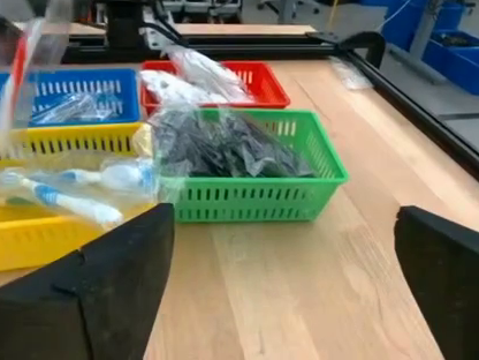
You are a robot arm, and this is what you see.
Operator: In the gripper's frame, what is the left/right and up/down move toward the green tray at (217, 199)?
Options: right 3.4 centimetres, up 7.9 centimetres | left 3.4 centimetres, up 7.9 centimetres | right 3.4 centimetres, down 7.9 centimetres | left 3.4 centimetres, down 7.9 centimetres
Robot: left 3.4 centimetres, down 7.9 centimetres
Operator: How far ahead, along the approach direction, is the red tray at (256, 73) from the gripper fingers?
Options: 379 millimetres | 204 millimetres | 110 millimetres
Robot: 379 millimetres
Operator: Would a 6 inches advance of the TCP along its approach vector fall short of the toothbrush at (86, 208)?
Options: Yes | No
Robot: No
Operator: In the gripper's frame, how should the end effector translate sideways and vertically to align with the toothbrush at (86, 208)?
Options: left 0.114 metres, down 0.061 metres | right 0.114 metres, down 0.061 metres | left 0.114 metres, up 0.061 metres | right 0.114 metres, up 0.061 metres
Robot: left 0.114 metres, down 0.061 metres
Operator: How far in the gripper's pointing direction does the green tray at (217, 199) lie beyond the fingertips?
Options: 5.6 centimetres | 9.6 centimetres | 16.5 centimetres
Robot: 16.5 centimetres
